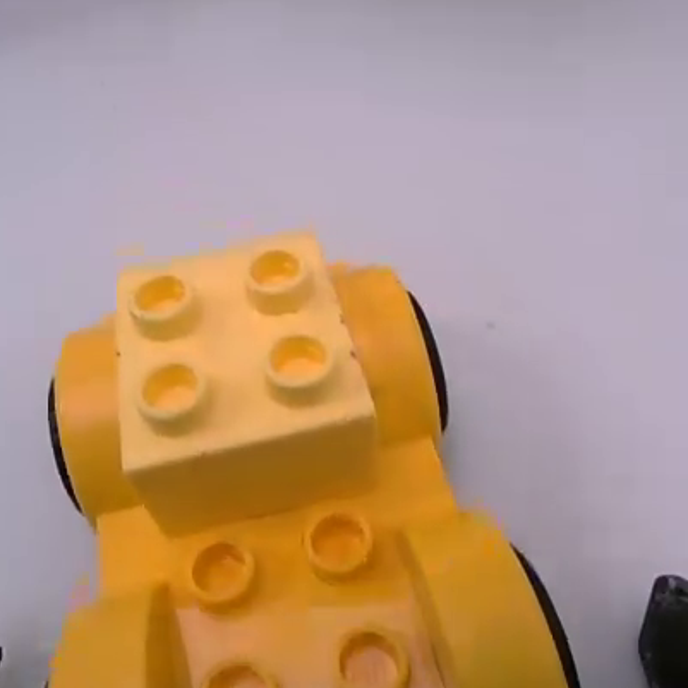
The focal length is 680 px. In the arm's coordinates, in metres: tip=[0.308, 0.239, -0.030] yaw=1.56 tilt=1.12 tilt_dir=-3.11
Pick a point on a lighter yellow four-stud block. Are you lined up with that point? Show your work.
Lighter yellow four-stud block: at (249, 368)
Where the gripper would land, going straight down: (315, 620)
Offset right in the image ≈ -0.005 m
Offset up in the image ≈ 0.023 m
Image right, in the arm's axes = (cos(yaw), sin(yaw)) = (cos(1.56), sin(1.56)) = (0.011, 1.000)
Image up, in the arm's axes = (-sin(yaw), cos(yaw)) = (-1.000, 0.011)
Move = offset right · image right + offset up · image up = -0.005 · (0.011, 1.000) + 0.023 · (-1.000, 0.011) = (-0.023, -0.005) m
Goal = tip + move = (0.308, 0.239) + (-0.023, -0.005) = (0.285, 0.234) m
Length of the move = √((-0.023)² + (-0.005)²) = 0.024 m
Lined up (within 0.02 m)? 0.024 ≥ 0.02, so no
